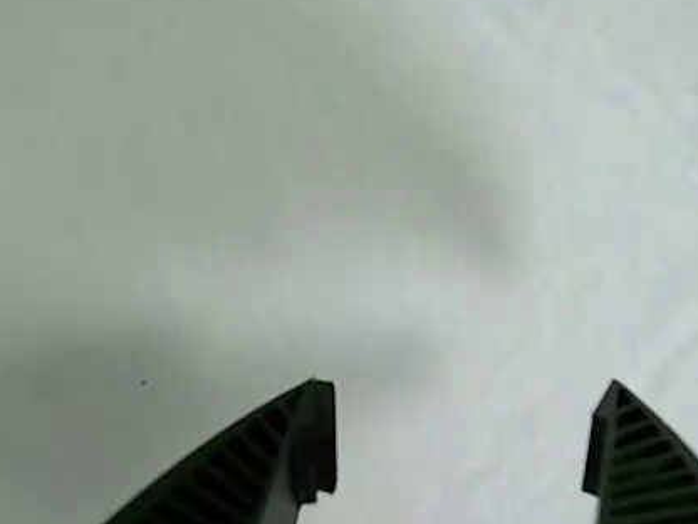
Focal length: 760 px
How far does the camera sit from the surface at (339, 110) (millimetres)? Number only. 155
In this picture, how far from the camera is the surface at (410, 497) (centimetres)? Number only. 16.1
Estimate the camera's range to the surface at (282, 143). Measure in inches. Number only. 6.2
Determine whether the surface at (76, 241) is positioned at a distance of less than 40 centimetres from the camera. yes
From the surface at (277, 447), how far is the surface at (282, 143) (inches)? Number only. 2.6
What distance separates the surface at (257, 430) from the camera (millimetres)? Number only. 120
